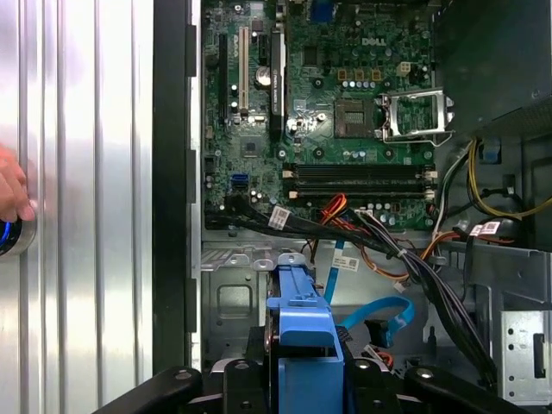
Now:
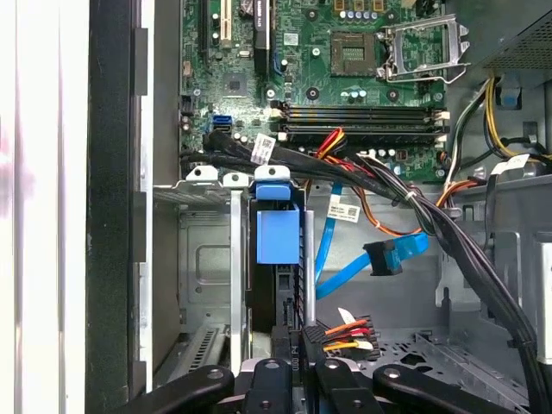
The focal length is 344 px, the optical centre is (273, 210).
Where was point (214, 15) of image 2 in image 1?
[233, 87]
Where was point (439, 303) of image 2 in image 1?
[426, 339]
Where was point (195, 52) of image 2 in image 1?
[216, 117]
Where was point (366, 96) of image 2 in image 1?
[365, 154]
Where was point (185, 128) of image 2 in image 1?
[209, 186]
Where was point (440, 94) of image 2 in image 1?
[429, 152]
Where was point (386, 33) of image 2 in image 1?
[383, 99]
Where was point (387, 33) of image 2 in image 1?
[384, 99]
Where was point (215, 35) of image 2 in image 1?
[234, 104]
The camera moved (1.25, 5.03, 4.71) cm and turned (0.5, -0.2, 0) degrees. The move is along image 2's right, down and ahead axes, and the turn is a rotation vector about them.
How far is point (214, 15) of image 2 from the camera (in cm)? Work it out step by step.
Match in image 1: (233, 87)
Lens distortion: small
Corrected for the turn = (233, 87) rotated by (-0.5, 0.2, 0) degrees = (234, 90)
Parallax in y = 90 - 15 = 75 px
Pixels from centre = 90 - 210 = -120 px
Depth = (focal length * move down - pixels from centre * move ahead) / parallax = (344 * 5.03 - (-120) * 4.71) / 75 = (1730.32 - (-565.2)) / 75 = 2295.52 / 75 = 30.6 cm
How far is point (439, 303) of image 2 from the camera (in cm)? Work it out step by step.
Match in image 1: (426, 339)
Lens distortion: small
Corrected for the turn = (426, 339) rotated by (-0.5, 0.2, 0) degrees = (428, 343)
Parallax in y = 343 - 303 = 40 px
Pixels from centre = 343 - 210 = 133 px
Depth = (focal length * move down - pixels from centre * move ahead) / parallax = (344 * 5.03 - 133 * 4.71) / 40 = (1730.32 - 626.43) / 40 = 1103.89 / 40 = 27.6 cm
